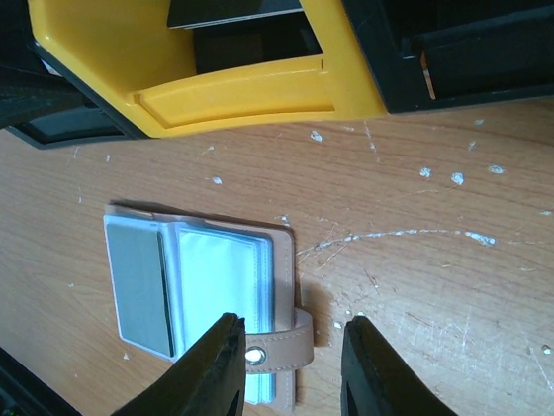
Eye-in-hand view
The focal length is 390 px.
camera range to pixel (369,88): 0.119 m
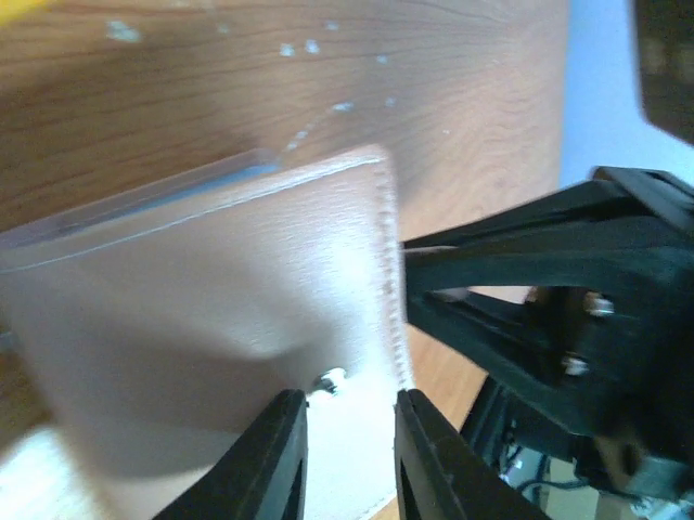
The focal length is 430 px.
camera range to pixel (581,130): 0.553 m
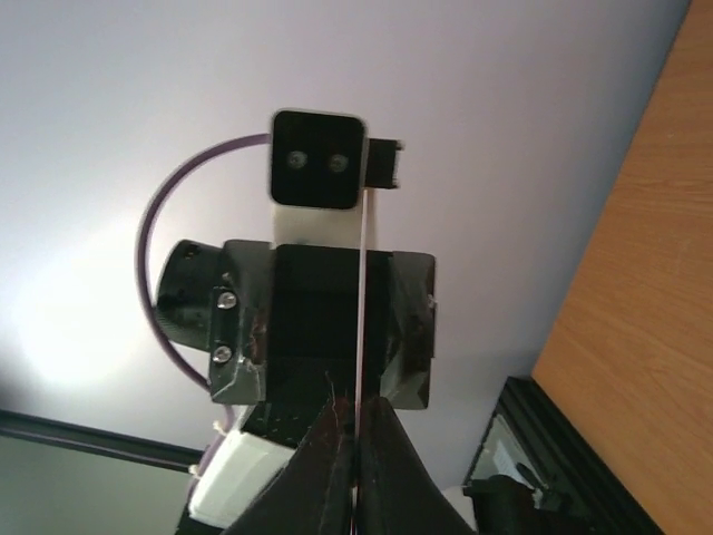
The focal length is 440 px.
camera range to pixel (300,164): 0.188 m
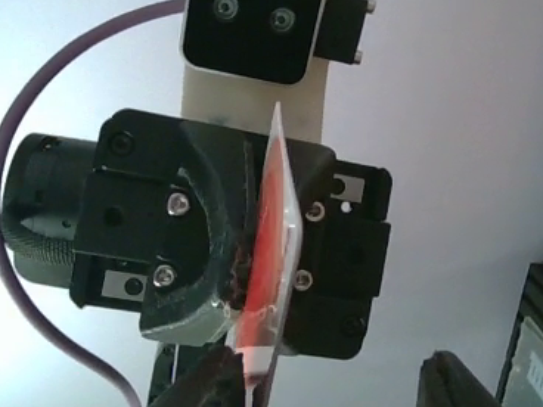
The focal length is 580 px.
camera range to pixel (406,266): 0.709 m
